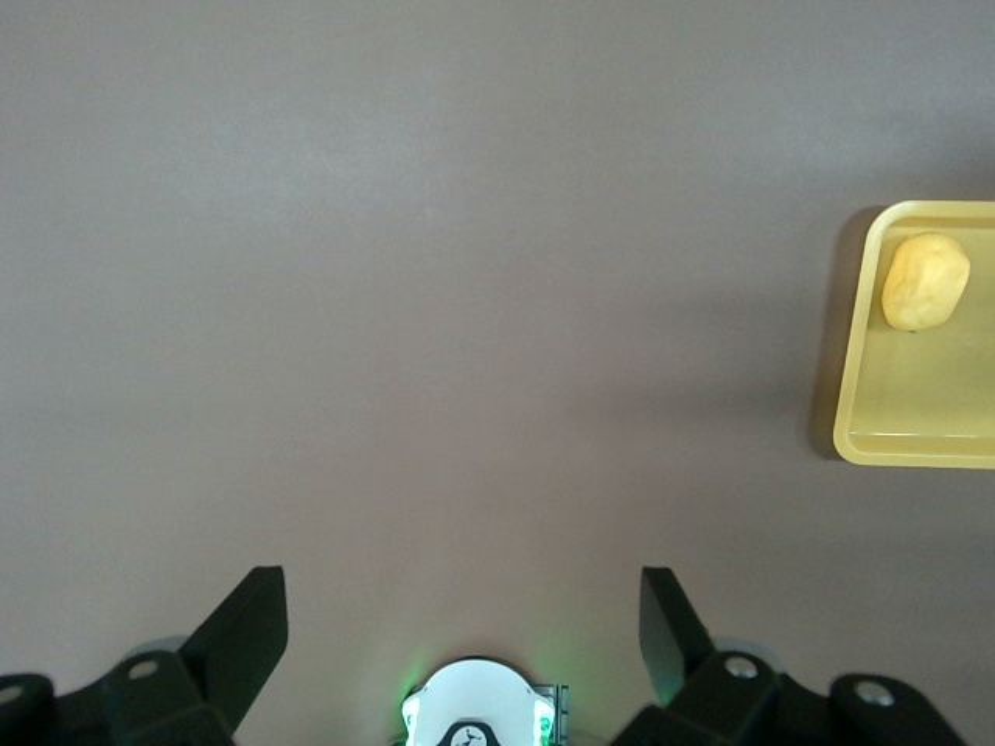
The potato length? Roughly 91 mm.
